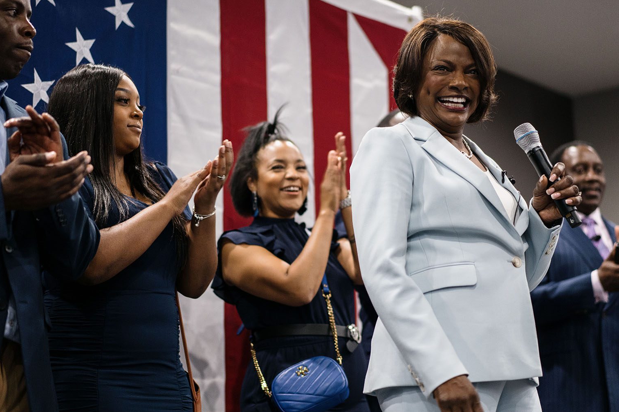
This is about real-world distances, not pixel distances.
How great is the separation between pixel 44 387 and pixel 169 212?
0.72 meters

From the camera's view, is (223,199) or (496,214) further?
(223,199)

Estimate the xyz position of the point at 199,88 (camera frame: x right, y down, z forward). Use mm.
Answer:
(-510, -543, 3379)

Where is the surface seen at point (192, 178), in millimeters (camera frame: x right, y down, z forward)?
(-372, -89, 2325)

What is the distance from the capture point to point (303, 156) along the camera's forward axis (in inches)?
150

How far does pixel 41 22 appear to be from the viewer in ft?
9.73

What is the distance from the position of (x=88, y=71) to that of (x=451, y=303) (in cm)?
149

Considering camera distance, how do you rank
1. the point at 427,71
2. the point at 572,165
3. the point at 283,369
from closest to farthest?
the point at 427,71 → the point at 283,369 → the point at 572,165

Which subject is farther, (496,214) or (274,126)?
(274,126)

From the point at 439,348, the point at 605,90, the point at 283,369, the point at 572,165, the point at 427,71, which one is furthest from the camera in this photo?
the point at 605,90

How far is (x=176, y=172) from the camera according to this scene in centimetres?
322

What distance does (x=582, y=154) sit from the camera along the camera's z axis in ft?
13.5

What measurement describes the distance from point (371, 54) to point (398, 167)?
8.66 feet

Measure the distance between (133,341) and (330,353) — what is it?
1030mm

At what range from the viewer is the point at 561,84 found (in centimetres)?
800

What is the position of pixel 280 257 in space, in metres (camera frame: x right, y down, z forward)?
(-0.12, 0.21, 3.02)

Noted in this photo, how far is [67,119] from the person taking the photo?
92.6 inches

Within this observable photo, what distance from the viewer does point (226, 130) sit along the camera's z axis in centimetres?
349

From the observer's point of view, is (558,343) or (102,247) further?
(558,343)

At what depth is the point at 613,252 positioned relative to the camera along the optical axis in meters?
3.26

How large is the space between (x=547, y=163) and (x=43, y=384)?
138 centimetres

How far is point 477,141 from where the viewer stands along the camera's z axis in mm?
7033

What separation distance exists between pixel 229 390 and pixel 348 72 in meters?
1.89
